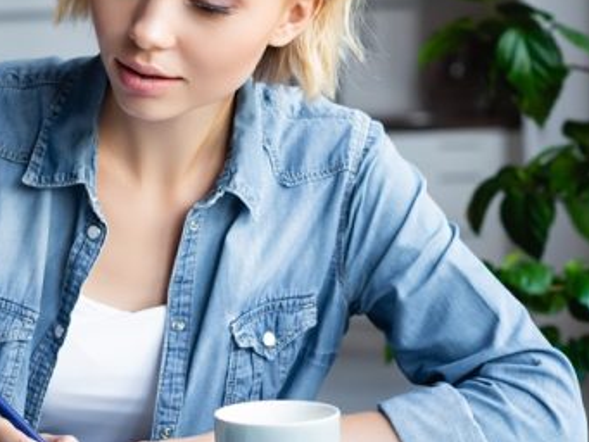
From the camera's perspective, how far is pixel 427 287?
134cm

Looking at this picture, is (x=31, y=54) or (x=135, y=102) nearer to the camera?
(x=135, y=102)

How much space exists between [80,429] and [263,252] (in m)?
0.24

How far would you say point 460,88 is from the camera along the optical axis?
18.5ft

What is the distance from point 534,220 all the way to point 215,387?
1144 mm

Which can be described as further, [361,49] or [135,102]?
[361,49]

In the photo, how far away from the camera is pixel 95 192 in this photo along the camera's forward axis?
4.55ft

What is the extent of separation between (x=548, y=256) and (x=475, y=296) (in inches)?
136

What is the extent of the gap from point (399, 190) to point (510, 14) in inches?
42.4

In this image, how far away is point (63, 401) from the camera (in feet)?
4.54

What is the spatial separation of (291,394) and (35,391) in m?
0.25

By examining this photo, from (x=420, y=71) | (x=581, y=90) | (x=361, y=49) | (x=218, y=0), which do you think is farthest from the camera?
(x=420, y=71)

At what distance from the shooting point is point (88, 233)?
1.38 meters

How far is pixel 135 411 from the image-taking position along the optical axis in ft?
4.53

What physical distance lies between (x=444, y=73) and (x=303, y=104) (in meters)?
4.26

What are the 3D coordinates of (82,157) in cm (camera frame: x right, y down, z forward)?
(-20, -6, 139)

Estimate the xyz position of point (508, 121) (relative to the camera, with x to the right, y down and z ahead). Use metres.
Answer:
(0.76, -0.35, 5.28)

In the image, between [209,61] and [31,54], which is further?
[31,54]

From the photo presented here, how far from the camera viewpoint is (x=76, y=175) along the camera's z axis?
1383 millimetres

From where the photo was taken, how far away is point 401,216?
1.40m

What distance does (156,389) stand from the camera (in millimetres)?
1367

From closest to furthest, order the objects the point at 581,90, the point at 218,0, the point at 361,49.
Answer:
the point at 218,0, the point at 361,49, the point at 581,90

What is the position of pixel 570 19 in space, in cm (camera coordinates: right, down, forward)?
(90, -66, 484)
